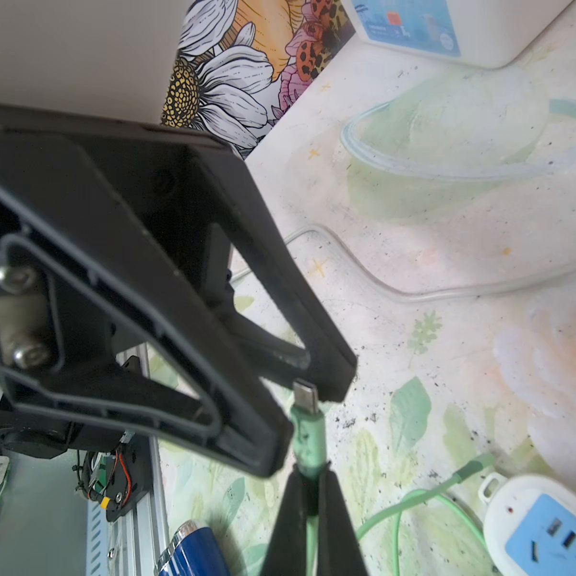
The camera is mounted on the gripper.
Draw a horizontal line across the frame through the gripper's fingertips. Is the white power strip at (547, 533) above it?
No.
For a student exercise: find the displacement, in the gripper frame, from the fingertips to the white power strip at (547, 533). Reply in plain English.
4.4 in right, 2.9 in down and 1.2 in forward.
